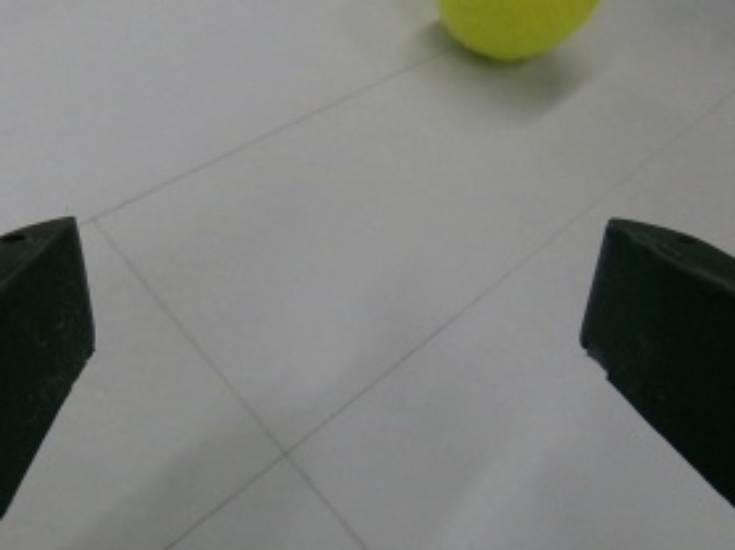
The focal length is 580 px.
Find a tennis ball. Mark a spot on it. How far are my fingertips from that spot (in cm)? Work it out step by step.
Where the fingertips would meet: at (326, 271), depth ≈ 10.8 cm
Tennis ball: at (508, 17), depth ≈ 21.0 cm
Ahead = object depth - fingertip depth = 21.0 - 10.8 = 10.2 cm
Right of the fingertips ≈ 7.2 cm
Down from the fingertips ≈ -9.8 cm
Straight-line distance = √(ahead² + right² + down²) = √(10.2² + 7.2² + (-9.8)²) = 15.9 cm
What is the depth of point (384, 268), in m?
0.17
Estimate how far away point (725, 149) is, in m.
0.23
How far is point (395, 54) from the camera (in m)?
0.24
